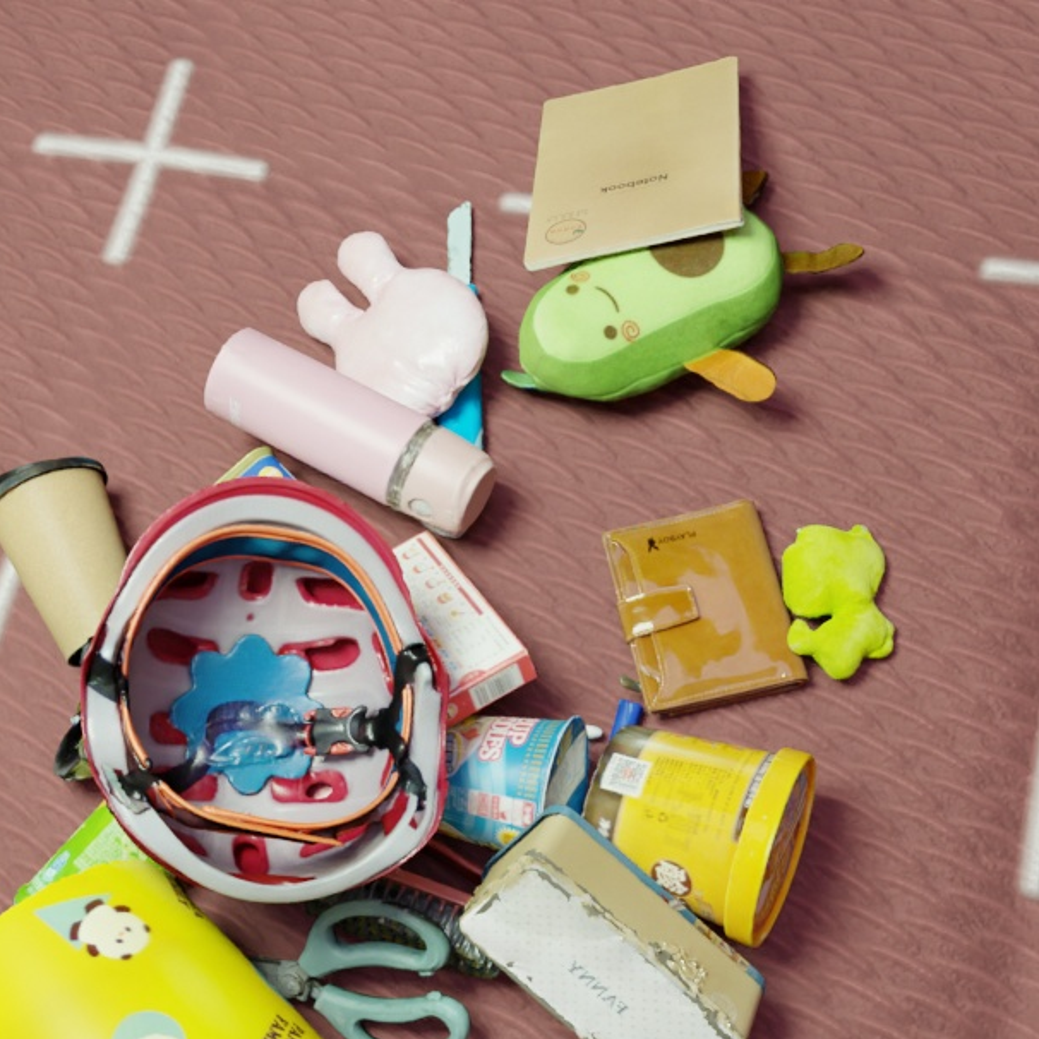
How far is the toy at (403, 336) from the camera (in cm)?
111.1
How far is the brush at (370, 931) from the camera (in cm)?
97.9
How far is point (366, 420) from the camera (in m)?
1.03
